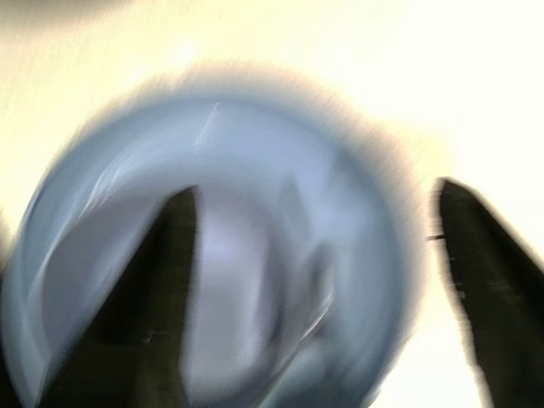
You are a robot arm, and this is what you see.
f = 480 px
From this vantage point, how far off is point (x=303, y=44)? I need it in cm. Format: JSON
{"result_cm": 31.1}
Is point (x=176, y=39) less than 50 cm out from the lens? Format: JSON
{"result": true}
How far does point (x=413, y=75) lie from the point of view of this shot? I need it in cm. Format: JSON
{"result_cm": 29.5}
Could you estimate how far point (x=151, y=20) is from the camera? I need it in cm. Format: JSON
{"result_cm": 33.4}
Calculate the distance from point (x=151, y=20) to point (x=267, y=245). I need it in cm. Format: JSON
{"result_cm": 18.6}
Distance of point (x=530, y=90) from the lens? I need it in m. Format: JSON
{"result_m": 0.284}
